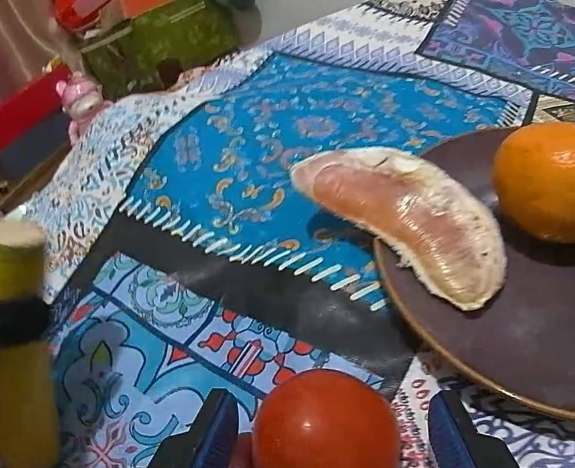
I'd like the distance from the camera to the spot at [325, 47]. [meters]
About 0.420 m.
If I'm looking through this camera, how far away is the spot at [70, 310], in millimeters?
About 239 mm.
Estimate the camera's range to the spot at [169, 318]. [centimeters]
About 20.6 cm.
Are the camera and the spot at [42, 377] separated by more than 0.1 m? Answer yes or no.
Yes.
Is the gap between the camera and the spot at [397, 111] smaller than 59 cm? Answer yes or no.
Yes.
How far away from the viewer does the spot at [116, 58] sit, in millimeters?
About 1327 mm.
